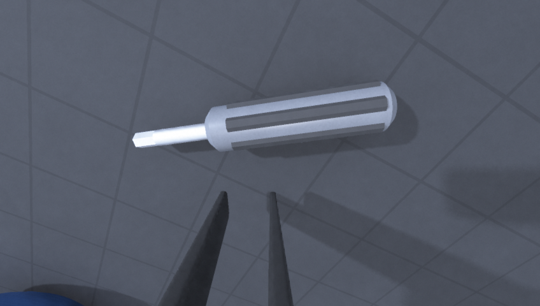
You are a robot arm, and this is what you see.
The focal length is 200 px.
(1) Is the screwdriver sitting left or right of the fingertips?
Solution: My answer: right.
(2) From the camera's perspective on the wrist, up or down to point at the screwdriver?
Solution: The answer is up.
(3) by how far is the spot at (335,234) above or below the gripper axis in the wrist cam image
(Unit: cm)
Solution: 3.4 centimeters down.
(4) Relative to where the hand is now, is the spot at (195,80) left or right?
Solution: Left, I think.
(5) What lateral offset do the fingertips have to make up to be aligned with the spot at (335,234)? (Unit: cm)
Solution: 5.0 centimeters to the right to line up with the spot at (335,234).
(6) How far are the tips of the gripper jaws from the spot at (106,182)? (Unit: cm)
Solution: That's about 8.6 centimeters.
